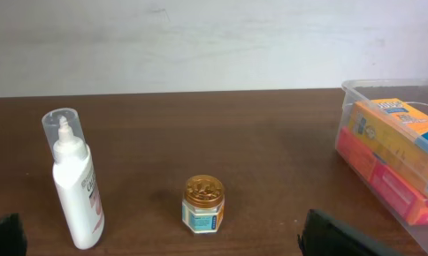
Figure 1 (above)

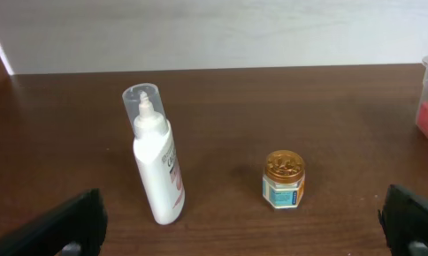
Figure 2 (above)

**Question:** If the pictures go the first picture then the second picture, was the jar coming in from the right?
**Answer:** no

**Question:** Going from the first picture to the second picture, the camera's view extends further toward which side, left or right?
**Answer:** left

